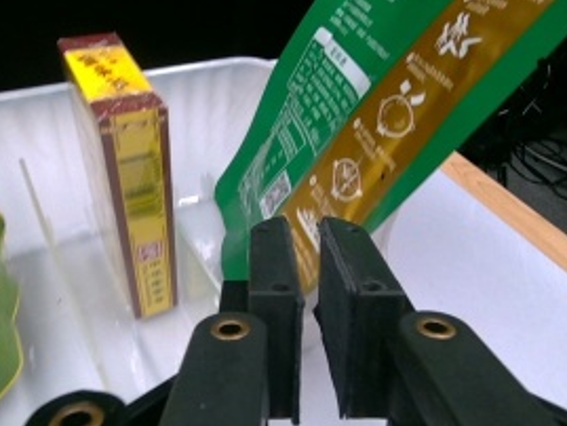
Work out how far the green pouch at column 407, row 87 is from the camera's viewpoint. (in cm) 15 cm
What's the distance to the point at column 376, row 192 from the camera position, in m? 0.15 m
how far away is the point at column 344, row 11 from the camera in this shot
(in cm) 18 cm
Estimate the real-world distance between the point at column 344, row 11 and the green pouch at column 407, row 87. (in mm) 55 mm
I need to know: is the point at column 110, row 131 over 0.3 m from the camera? no
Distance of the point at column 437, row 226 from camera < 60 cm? yes
